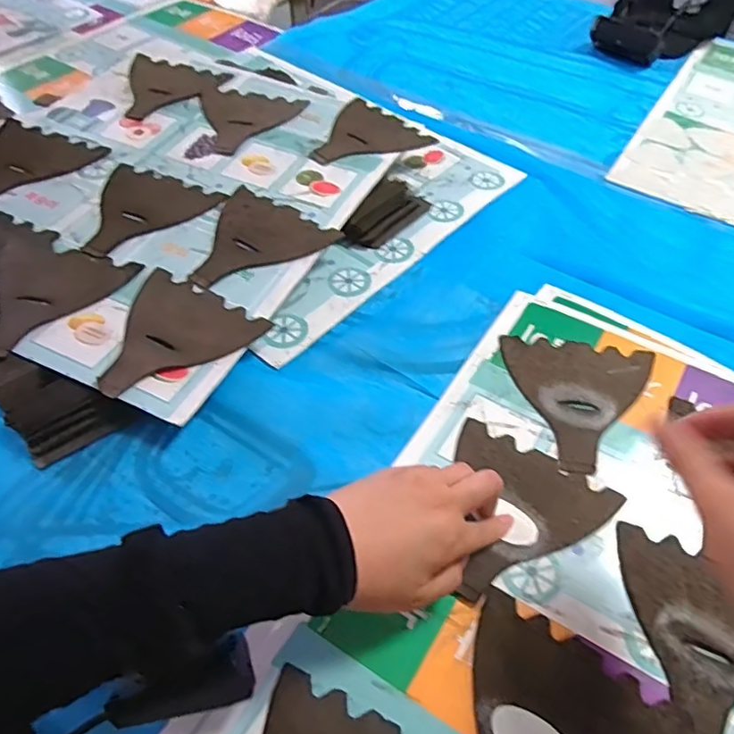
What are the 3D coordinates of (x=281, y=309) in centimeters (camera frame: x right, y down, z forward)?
(-7.5, -5.0, 51.5)

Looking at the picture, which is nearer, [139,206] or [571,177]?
[139,206]

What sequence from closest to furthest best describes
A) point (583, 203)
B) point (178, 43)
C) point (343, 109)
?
point (583, 203) < point (343, 109) < point (178, 43)

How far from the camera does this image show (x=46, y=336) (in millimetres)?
463

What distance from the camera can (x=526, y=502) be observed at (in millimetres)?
395

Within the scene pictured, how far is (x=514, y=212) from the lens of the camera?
598mm

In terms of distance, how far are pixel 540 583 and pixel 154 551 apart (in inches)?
9.38

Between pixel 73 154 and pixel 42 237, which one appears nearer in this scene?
pixel 42 237

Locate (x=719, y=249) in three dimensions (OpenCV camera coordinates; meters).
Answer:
(0.355, -0.117, 0.573)

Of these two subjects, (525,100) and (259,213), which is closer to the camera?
(259,213)

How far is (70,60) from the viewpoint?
0.829 metres

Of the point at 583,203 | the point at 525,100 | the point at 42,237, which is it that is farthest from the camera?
the point at 525,100

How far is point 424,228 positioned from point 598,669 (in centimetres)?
42.7

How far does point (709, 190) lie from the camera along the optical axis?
0.636 meters

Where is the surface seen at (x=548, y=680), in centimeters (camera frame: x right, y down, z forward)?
(10.8, 18.5, 31.8)

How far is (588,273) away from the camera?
554 mm

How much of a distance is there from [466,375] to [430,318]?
0.227 feet

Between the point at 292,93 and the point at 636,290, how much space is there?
1.532 feet

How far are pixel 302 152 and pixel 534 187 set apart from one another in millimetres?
253

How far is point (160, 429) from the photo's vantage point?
43.4 cm

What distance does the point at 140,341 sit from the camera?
461 mm

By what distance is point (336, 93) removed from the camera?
77.6 centimetres

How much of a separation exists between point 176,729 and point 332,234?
0.416 metres
